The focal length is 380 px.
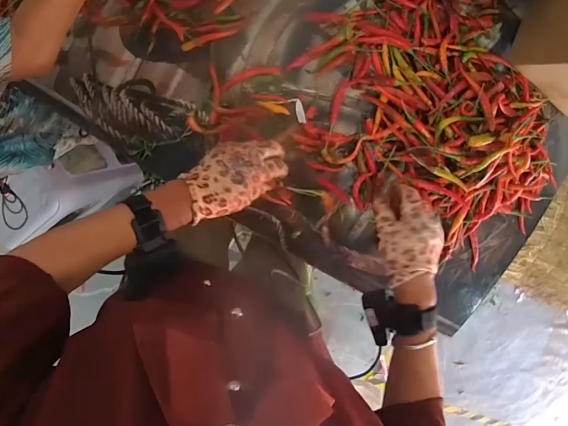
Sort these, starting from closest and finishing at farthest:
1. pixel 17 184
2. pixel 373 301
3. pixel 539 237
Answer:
pixel 373 301 → pixel 17 184 → pixel 539 237

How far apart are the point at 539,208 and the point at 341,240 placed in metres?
0.334

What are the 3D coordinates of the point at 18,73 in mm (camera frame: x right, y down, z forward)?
(-289, -146, 321)

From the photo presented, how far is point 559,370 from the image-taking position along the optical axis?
1.573 meters

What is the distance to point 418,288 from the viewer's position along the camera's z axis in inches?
16.51

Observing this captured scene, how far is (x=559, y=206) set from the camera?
1.120m

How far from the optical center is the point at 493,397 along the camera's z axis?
1.617 metres

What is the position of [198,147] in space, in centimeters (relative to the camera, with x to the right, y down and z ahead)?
(-11.8, -8.9, 51.5)

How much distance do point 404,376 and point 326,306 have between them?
973 millimetres

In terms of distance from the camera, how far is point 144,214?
0.392 metres

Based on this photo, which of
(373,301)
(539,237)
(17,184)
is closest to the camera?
(373,301)

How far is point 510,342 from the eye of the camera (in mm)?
1467

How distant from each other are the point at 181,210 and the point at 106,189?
0.607 m

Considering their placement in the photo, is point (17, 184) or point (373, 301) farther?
point (17, 184)

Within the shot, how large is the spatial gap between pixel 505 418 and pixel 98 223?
2.265 metres

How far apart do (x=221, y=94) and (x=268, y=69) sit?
7.0 cm

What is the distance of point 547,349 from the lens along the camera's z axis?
1520mm

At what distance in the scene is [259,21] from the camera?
0.457m

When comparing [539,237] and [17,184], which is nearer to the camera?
[17,184]

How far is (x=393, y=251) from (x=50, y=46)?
448 millimetres

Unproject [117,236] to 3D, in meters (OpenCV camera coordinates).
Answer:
(-0.173, 0.026, 0.372)

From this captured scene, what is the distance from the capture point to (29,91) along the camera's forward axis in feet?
1.662
